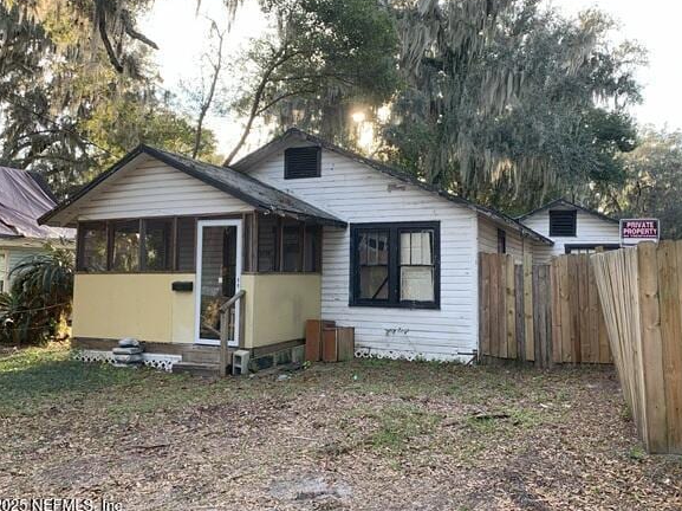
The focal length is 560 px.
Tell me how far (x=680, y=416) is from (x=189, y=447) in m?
3.92

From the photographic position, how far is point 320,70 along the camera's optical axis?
1641 cm

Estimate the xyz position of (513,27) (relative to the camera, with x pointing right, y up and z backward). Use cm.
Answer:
(617, 813, -1978)

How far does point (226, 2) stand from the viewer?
13.7 m

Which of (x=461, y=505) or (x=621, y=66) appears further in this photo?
(x=621, y=66)

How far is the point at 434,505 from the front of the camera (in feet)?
11.6

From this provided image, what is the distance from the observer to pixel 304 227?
1024 centimetres

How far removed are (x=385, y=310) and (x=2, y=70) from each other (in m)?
17.7

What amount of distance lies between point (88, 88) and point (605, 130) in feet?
59.2

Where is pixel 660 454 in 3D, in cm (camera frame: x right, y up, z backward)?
(235, -146, -410)

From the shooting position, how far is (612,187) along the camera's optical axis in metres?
23.7

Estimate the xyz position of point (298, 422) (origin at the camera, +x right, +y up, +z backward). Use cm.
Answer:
(-43, -170, -575)

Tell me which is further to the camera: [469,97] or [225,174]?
[469,97]

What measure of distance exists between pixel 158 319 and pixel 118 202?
2.20m

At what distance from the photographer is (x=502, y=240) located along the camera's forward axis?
11.5 metres

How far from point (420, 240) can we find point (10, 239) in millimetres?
10659

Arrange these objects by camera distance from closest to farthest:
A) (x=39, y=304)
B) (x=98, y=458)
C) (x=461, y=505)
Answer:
(x=461, y=505) → (x=98, y=458) → (x=39, y=304)

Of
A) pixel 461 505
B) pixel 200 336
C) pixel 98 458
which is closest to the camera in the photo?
pixel 461 505

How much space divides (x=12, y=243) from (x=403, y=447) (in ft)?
43.5

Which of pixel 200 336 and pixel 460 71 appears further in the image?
pixel 460 71

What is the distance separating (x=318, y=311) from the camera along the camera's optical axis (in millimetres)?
10576

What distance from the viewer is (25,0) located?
12.4m

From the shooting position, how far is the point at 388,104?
18258 millimetres
